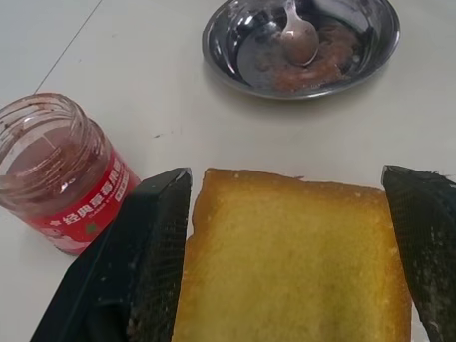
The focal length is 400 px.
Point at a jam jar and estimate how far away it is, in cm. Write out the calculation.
Location: (46, 162)
Edge pixels: (9, 210), (96, 124)
Apparent size = sqrt((96 - 9)^2 + (210 - 124)^2) = 122 px
True size ≈ 5.4 cm
Distance from the camera = focal length * true size / apparent size = 400 * 5.4 / 122 = 17.7 cm
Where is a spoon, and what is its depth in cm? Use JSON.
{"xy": [298, 38], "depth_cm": 29.3}
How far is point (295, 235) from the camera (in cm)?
18.6
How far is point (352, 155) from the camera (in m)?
0.23
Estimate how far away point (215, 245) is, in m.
0.19
